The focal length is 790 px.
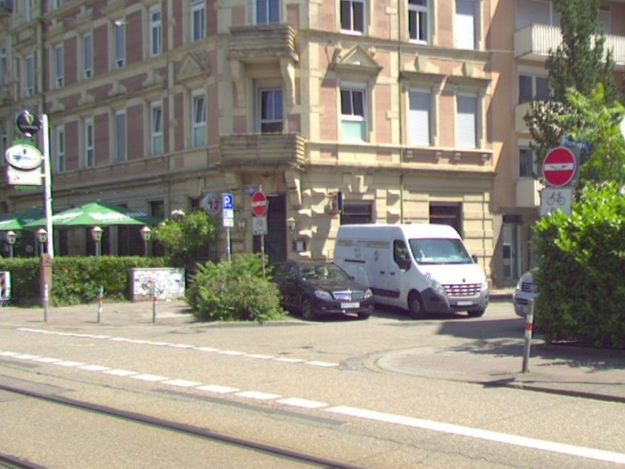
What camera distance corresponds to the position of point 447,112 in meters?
28.5

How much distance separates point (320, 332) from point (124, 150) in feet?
57.9

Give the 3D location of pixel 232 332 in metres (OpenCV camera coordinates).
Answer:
(-1.79, 2.15, 18.09)

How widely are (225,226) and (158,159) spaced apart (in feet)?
26.6

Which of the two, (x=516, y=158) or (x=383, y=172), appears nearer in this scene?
(x=383, y=172)

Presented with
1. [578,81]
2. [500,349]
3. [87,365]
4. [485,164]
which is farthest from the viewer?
[485,164]

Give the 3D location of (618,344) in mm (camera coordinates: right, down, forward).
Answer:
(4247, 1479, 10537)

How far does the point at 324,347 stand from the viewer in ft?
45.6

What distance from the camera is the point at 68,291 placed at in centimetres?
2416

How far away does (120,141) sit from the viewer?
32.7 metres

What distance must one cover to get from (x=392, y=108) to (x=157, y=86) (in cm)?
894

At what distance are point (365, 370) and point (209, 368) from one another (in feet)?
7.13

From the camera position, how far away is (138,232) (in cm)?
3111

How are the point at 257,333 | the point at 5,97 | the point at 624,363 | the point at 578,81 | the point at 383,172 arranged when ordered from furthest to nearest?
the point at 5,97, the point at 383,172, the point at 578,81, the point at 257,333, the point at 624,363

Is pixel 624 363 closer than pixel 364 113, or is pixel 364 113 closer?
pixel 624 363

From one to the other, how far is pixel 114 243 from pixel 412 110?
13.4 m

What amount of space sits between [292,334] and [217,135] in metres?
12.3

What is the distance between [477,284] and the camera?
19.7 meters

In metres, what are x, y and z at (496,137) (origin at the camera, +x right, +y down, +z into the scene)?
(6.99, -3.57, 29.29)

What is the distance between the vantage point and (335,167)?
86.7 feet

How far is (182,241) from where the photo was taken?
2595 centimetres

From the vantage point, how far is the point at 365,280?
22357mm

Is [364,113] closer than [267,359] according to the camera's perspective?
No
